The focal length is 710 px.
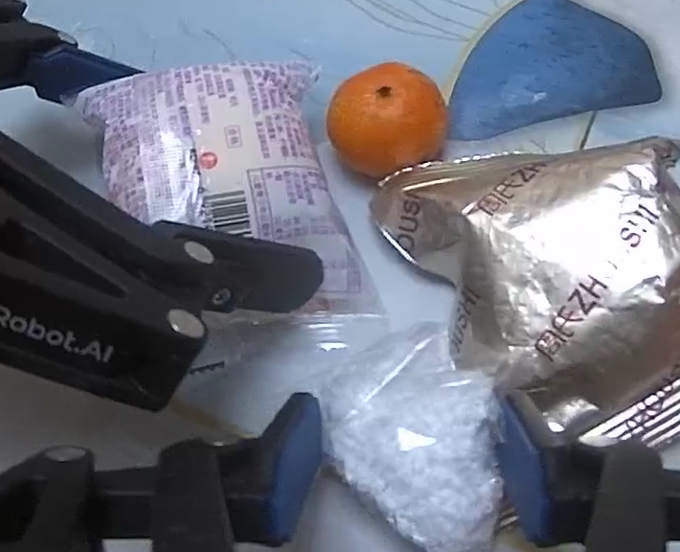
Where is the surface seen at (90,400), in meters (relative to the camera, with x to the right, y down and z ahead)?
(-0.074, 0.037, 0.201)

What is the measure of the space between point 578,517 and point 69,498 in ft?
0.234

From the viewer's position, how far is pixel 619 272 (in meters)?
0.165

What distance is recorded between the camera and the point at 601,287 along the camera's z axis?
0.165 m

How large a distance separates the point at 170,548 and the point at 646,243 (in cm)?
13.9

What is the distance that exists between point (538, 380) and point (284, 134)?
0.316 feet

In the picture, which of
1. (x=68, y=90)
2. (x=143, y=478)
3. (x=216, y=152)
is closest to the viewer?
(x=143, y=478)

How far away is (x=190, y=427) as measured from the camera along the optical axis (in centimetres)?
19.4

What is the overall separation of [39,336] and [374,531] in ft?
0.331

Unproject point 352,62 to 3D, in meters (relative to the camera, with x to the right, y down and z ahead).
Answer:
(0.004, -0.079, 0.258)

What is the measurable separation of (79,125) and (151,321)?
167 millimetres

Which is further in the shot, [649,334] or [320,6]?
[320,6]

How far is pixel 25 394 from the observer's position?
0.672 ft

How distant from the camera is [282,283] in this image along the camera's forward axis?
0.564ft

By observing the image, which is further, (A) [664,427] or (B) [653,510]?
(A) [664,427]

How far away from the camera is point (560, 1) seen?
267mm

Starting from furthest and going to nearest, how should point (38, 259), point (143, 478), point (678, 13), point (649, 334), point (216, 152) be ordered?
1. point (678, 13)
2. point (216, 152)
3. point (649, 334)
4. point (38, 259)
5. point (143, 478)

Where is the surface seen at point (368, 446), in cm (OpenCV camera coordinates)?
(0.6, 3.6, 14.8)

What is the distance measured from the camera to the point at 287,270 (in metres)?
0.172

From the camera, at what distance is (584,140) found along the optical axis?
0.229 meters

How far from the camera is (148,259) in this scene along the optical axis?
13.5cm

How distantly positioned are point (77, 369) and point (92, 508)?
0.039 metres

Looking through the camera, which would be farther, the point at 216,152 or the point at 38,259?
the point at 216,152
